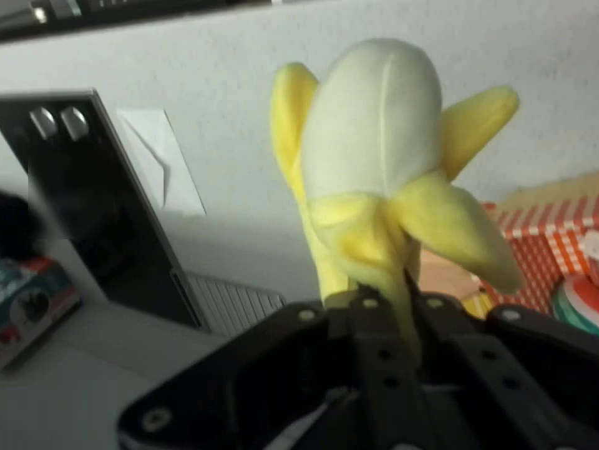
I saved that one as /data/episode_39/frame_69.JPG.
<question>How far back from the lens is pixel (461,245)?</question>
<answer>13.8 centimeters.</answer>
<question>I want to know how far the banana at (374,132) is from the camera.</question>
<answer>14.4 centimeters.</answer>
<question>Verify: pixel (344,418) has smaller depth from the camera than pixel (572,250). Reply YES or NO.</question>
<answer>YES.</answer>
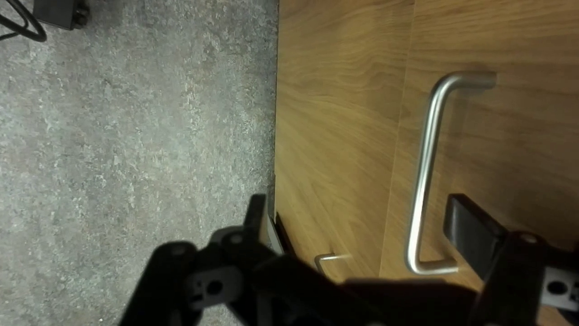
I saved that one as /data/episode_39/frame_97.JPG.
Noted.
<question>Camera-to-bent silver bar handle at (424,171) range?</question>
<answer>17.3 centimeters.</answer>
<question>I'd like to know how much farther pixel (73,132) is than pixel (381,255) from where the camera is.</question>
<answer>52.4 centimeters.</answer>
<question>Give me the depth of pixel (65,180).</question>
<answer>84.8 centimeters.</answer>
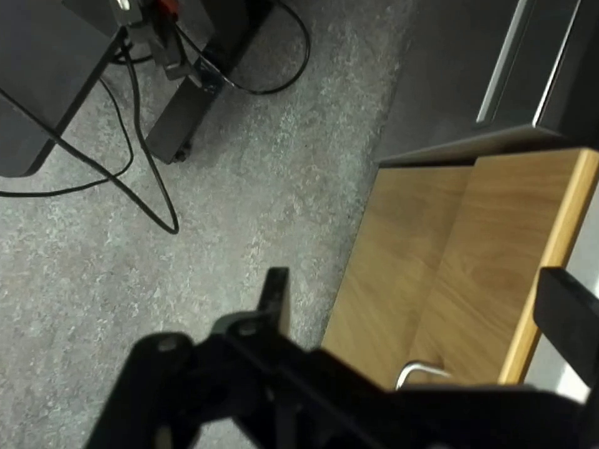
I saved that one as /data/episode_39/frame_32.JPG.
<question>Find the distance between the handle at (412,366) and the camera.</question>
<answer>35.3 centimeters.</answer>
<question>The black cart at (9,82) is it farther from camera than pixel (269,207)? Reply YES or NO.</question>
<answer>NO.</answer>
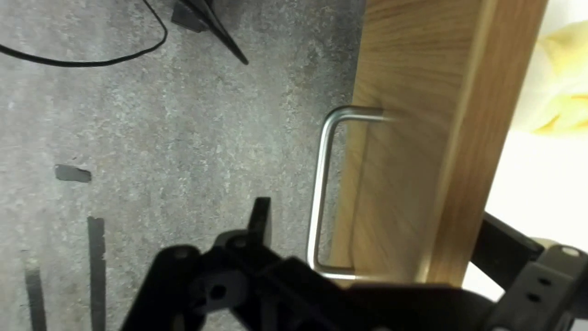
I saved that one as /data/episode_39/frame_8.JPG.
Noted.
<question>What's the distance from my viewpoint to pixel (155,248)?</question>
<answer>107.0 centimeters.</answer>
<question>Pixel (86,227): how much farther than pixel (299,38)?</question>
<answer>14.5 centimeters.</answer>
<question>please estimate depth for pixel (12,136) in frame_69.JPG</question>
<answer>78.3 centimeters.</answer>
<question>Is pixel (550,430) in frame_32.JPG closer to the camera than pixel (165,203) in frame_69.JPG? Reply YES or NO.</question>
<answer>YES.</answer>
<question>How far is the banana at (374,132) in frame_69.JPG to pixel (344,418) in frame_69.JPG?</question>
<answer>8.8 centimeters.</answer>
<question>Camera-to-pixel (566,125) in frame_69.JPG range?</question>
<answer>35.9 centimeters.</answer>
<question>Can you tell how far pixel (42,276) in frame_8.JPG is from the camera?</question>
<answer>108.1 centimeters.</answer>
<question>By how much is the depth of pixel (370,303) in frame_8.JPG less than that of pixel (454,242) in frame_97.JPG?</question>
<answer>6.4 centimeters.</answer>
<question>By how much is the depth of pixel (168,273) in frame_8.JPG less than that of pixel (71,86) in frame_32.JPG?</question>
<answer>24.3 centimeters.</answer>
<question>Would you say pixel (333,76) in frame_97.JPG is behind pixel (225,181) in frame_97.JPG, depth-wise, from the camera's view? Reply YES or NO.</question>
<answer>NO.</answer>
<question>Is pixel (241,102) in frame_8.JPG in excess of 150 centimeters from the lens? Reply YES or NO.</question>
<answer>NO.</answer>
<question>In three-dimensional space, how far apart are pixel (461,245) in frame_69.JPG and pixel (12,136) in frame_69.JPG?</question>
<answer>85.9 centimeters.</answer>
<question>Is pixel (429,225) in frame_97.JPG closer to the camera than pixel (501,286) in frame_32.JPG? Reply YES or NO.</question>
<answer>YES.</answer>
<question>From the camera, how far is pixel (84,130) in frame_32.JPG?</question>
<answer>107.1 centimeters.</answer>
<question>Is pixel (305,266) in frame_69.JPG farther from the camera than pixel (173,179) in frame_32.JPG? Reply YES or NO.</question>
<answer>NO.</answer>
